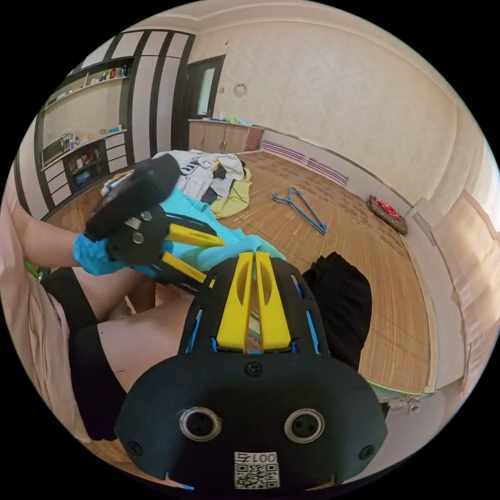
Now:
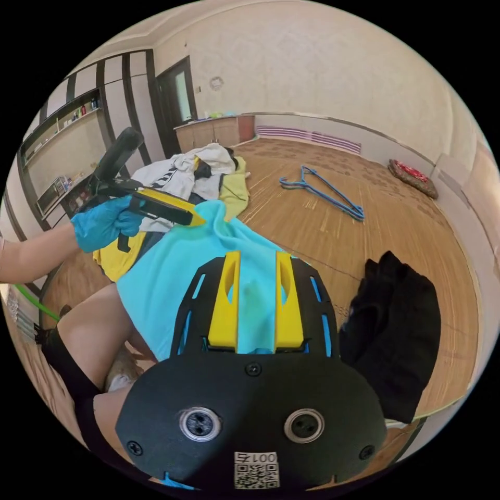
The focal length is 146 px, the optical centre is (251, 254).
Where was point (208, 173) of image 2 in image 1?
[223, 175]
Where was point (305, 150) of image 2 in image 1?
[299, 173]
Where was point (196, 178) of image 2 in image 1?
[214, 177]
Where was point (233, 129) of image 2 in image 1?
[242, 138]
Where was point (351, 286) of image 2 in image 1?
[305, 268]
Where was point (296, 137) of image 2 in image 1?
[294, 159]
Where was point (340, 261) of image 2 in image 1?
[301, 253]
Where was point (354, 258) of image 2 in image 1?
[311, 253]
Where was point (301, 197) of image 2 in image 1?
[285, 209]
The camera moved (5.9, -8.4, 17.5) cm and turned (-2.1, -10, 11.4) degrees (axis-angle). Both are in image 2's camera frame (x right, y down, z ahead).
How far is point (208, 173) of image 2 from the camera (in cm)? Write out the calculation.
In image 1: (223, 175)
Lens distortion: too large to triangulate
Depth ≈ 46.8 cm
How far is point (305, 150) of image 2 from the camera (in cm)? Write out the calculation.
In image 1: (299, 173)
Lens distortion: too large to triangulate
Depth ≈ 103.1 cm
